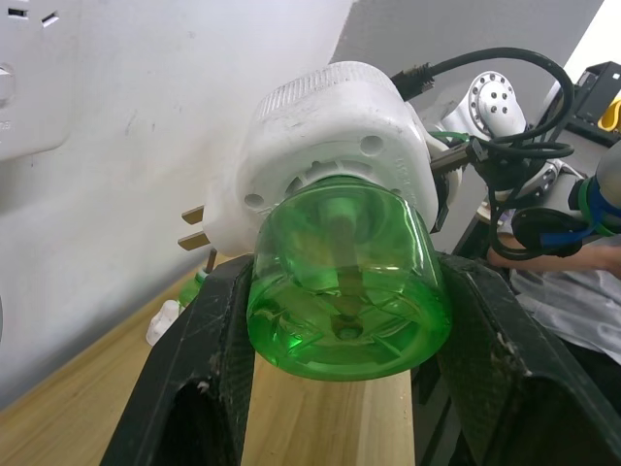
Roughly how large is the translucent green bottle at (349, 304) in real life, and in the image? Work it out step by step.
Physical size ~ 4.4 cm
Edges: (349, 178), (349, 380)
Size in the image = 380 - 178 = 202 px
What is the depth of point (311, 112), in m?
0.10
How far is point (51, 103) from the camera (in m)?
0.18
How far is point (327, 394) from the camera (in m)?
0.33
